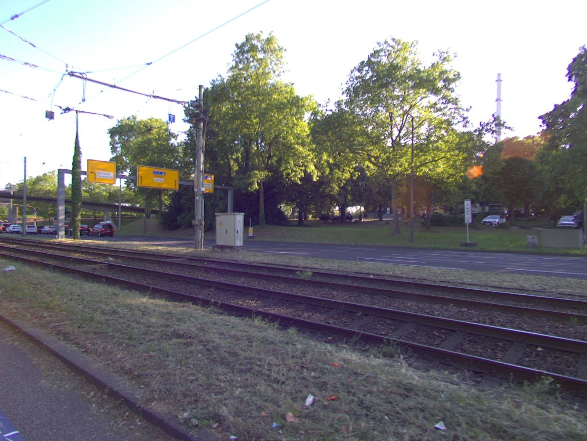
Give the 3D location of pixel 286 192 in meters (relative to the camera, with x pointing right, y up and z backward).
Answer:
(-1.01, 3.52, -48.02)

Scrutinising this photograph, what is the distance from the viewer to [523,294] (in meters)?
8.33

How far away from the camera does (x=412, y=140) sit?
96.6 feet

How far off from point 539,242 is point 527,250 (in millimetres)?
1576

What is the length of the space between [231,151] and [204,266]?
29094 mm

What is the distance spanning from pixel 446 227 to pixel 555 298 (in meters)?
43.0

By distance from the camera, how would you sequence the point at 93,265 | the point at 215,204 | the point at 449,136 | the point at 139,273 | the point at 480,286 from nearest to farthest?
the point at 480,286
the point at 139,273
the point at 93,265
the point at 449,136
the point at 215,204

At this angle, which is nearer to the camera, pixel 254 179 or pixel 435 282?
pixel 435 282

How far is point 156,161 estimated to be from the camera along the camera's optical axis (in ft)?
156

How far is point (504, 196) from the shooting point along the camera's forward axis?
5912 centimetres

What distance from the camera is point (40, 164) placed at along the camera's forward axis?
82.9ft

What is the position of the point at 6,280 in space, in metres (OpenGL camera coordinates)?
(-6.29, -1.29, -7.65)

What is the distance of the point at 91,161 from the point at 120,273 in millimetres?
24207

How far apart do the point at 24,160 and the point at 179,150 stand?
2650 centimetres

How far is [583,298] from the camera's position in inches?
309

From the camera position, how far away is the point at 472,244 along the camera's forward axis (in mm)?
25737

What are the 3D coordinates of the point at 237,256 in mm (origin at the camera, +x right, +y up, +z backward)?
(-2354, -1465, -15227)

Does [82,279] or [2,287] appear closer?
[2,287]

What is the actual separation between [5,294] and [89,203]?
70300mm

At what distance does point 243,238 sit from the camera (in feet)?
54.2

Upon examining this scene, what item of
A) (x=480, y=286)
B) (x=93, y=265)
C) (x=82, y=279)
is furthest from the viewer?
(x=93, y=265)

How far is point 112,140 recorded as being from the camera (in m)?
67.1

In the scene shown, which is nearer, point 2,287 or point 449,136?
point 2,287
